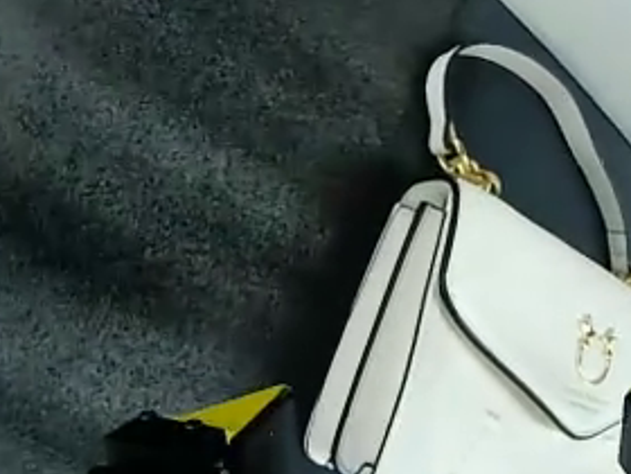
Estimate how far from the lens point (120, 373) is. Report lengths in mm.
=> Point (120, 373) sits about 186 millimeters away.
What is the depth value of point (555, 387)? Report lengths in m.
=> I'd estimate 0.178 meters.
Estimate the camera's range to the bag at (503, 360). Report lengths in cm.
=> Somewhere near 16.9 centimeters.
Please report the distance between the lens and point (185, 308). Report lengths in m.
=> Estimated at 0.196 meters.
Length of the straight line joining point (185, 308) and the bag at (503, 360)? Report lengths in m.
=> Around 0.131 meters.
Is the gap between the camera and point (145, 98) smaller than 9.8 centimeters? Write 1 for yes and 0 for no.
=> 0
